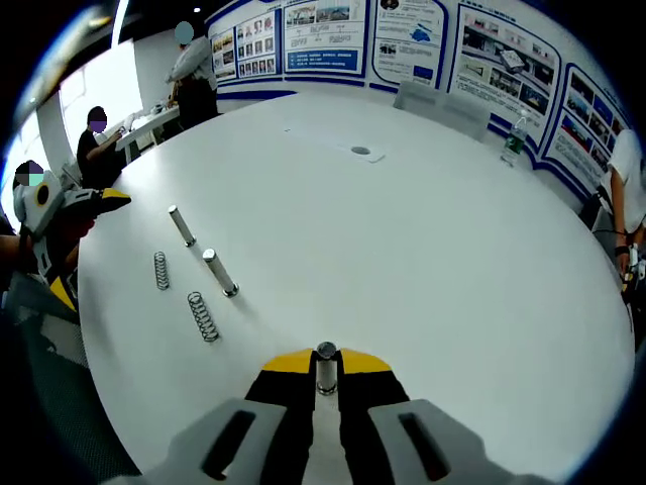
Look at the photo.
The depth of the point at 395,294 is 20 centimetres.
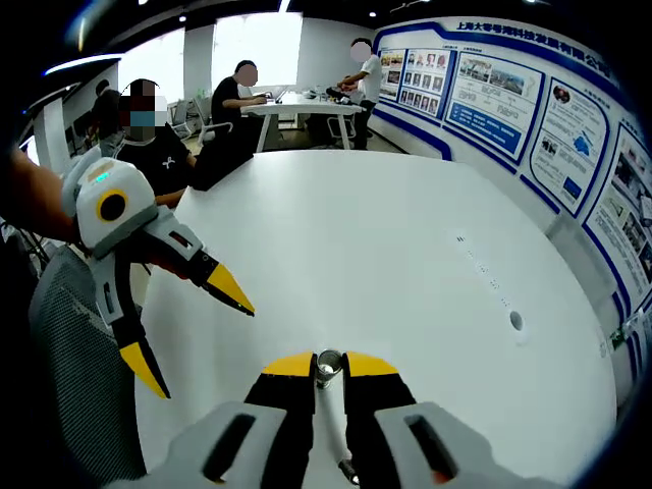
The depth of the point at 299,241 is 35 centimetres.
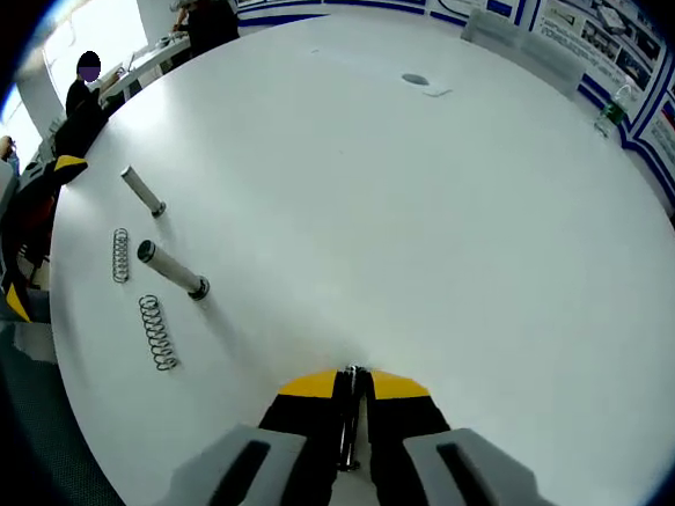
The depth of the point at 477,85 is 28 centimetres.
